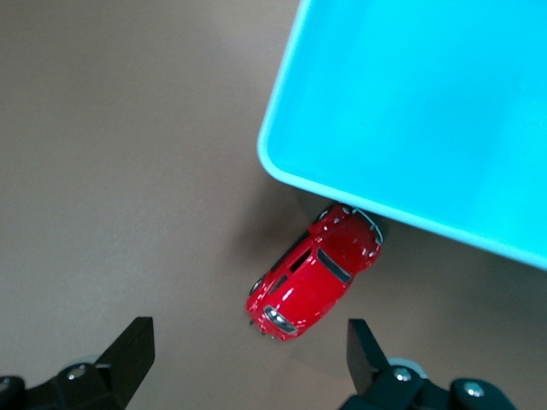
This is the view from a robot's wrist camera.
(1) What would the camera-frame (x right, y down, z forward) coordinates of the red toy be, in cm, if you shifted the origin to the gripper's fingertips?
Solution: (3.6, -1.6, 5.3)
